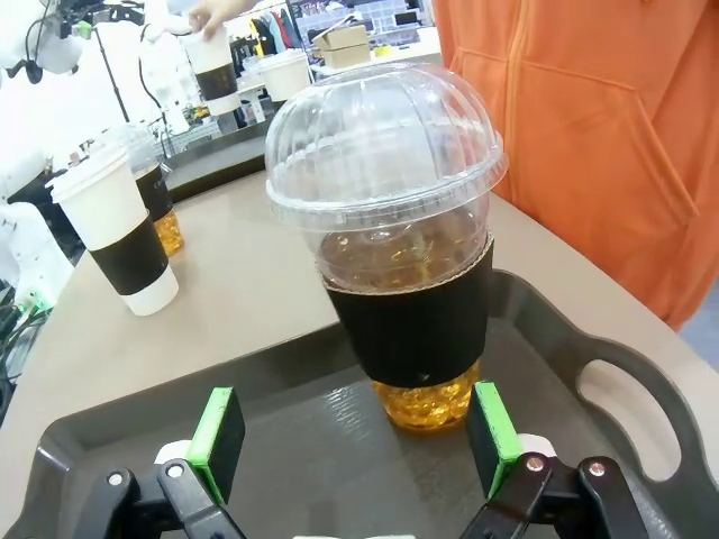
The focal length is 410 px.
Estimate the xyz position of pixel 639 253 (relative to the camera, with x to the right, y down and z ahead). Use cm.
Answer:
(25.7, -2.5, 31.1)

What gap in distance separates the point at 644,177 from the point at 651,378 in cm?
19.4

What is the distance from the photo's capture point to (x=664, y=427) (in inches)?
6.68

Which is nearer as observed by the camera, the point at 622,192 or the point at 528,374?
the point at 528,374

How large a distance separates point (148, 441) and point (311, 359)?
0.134 meters

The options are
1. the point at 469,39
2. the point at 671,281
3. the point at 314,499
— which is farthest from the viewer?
the point at 469,39

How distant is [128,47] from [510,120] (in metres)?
2.760

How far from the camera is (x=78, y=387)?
0.315 metres

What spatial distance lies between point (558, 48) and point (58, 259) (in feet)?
3.267

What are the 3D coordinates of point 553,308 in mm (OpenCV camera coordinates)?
(121, 18, 234)

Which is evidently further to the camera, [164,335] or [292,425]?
[164,335]

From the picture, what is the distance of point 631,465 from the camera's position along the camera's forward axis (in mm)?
162

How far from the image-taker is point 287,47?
3.686 meters

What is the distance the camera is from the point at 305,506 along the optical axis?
19.3cm

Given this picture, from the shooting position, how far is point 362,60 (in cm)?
171.2

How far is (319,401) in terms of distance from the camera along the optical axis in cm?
25.0

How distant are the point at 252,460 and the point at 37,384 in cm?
30.7

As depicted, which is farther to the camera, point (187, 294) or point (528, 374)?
point (187, 294)

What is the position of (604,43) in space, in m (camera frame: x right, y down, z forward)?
(0.194, -0.188, 0.241)

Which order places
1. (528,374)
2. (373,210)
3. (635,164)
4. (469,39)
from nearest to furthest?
(373,210) < (528,374) < (635,164) < (469,39)

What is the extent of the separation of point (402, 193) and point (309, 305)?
23.1 cm

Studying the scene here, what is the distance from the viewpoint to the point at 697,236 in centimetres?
27.2

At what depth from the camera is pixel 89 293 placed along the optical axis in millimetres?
468
